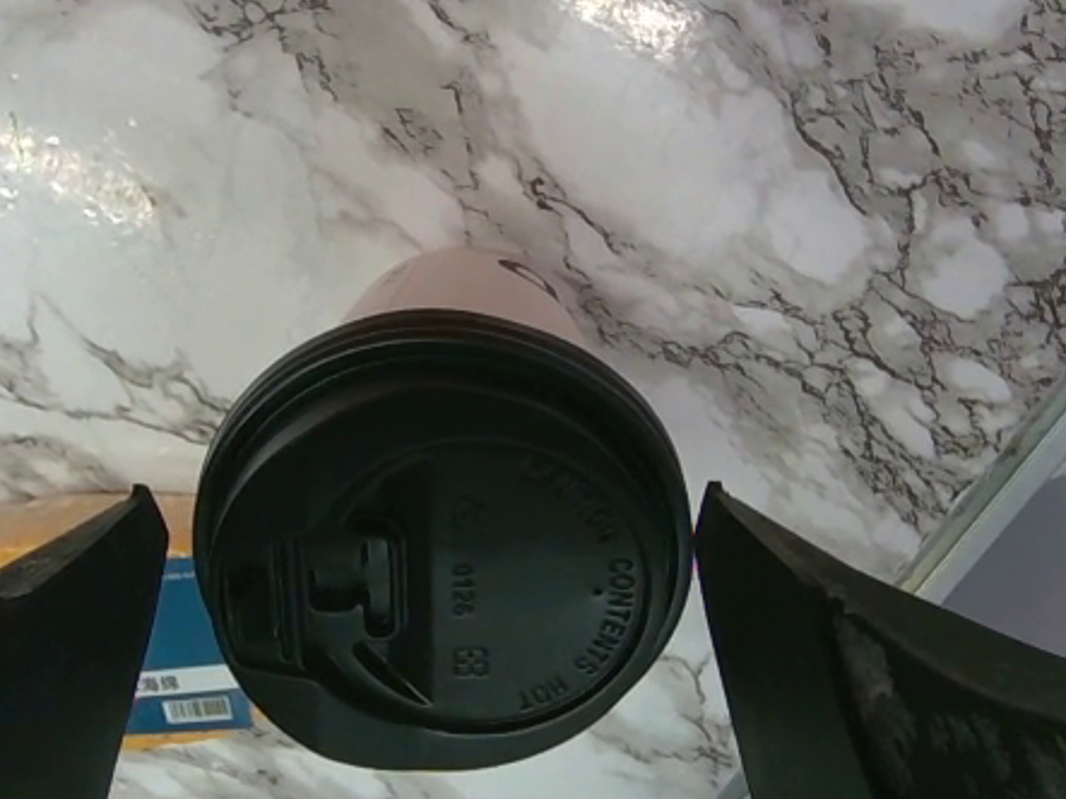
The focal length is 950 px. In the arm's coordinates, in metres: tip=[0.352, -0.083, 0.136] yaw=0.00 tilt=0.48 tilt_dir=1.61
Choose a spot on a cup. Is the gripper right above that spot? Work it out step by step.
Cup: at (441, 523)
Going straight down, the gripper lands at: (427, 507)
Gap right in the image: about 0.003 m
Gap up in the image: about 0.004 m
Image right, in the arm's axes = (cos(yaw), sin(yaw)) = (cos(0.00), sin(0.00)) = (1.000, 0.000)
Image up, in the arm's axes = (-sin(yaw), cos(yaw)) = (0.000, 1.000)
Move = gap right * image right + gap up * image up = 0.003 * (1.000, 0.000) + 0.004 * (0.000, 1.000) = (0.003, 0.004) m
Goal = tip + move = (0.352, -0.083) + (0.003, 0.004) = (0.355, -0.079) m
Length of the move = sqrt(0.003^2 + 0.004^2) = 0.005 m
Lined up (within 0.02 m)? 0.005 < 0.02, so yes
